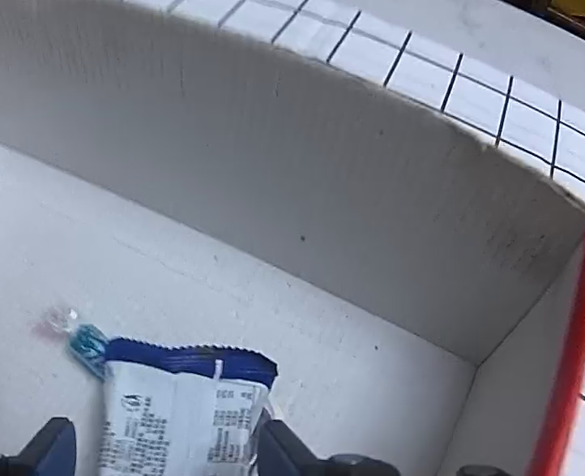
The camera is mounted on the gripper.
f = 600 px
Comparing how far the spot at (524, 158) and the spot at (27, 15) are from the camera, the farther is the spot at (524, 158).
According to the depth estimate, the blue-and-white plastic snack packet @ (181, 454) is 18.7cm from the camera.
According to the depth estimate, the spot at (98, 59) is 22.3cm from the camera.
